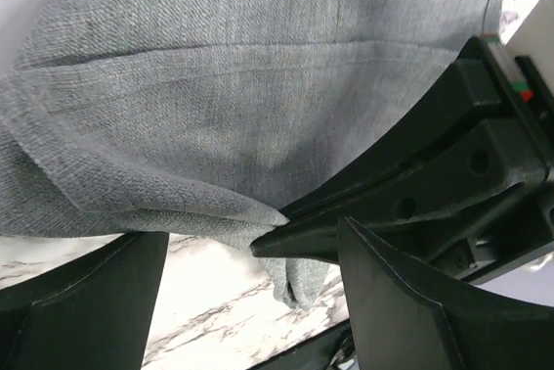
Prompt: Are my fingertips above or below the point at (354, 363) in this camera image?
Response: above

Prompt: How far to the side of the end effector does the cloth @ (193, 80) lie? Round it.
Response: left: 2 cm

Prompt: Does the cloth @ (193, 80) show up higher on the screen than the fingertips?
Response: yes

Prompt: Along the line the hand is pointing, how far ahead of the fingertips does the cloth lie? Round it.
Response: 4 cm

